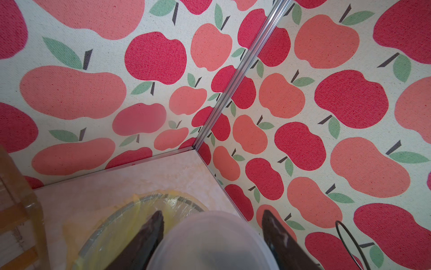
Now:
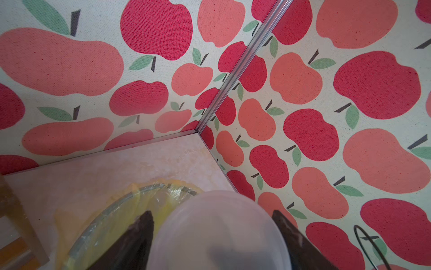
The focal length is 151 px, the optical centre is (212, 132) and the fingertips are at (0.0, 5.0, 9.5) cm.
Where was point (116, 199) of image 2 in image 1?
[119, 207]
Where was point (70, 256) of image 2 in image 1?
[80, 256]
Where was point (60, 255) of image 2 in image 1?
[70, 257]
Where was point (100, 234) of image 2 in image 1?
[105, 239]
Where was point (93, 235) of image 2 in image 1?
[99, 239]
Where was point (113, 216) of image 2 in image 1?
[116, 222]
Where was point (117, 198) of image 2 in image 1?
[120, 207]
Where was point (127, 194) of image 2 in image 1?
[129, 203]
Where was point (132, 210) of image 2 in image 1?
[133, 219]
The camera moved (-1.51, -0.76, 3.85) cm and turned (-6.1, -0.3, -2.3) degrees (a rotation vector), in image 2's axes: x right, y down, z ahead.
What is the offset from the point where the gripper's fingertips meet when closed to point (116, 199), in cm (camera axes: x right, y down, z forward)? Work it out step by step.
Same point in image 1: (119, 207)
Lens distortion: small
Without the rotation = (119, 207) rotated by (6.1, 0.3, 2.3) degrees = (122, 184)
Disparity in y = 184 - 199 = -15 px
Pixels from centre = 184 - 132 = 52 px
Depth = (focal length * move down - pixels from centre * move ahead) / disparity = (151 * (-0.76) - 52 * 3.85) / (-15) = (-114.76 - 200.2) / (-15) = -314.96 / (-15) = 21.0 cm
Right of the camera: about -13.5 cm
Down from the camera: about 8.7 cm
From the fingertips = (right, down, depth) - fingertips = (-13.5, 8.7, 21.0) - (0.0, 5.0, 9.5) = (-13.5, 3.7, 11.5) cm
Between the fingers? no
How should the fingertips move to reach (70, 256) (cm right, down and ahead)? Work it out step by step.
Same point in image 1: (80, 256)
Lens distortion: small
Without the rotation = (80, 256) rotated by (6.1, 0.3, 2.3) degrees = (87, 226)
Disparity in y = 226 - 256 = -30 px
Pixels from centre = 226 - 132 = 94 px
Depth = (focal length * move down - pixels from centre * move ahead) / disparity = (151 * (-0.76) - 94 * 3.85) / (-30) = (-114.76 - 361.9) / (-30) = -476.66 / (-30) = 15.9 cm
Right of the camera: about -15.0 cm
Down from the camera: about 12.3 cm
From the fingertips = (right, down, depth) - fingertips = (-15.0, 12.3, 15.9) - (0.0, 5.0, 9.5) = (-15.0, 7.3, 6.4) cm
Between the fingers? no
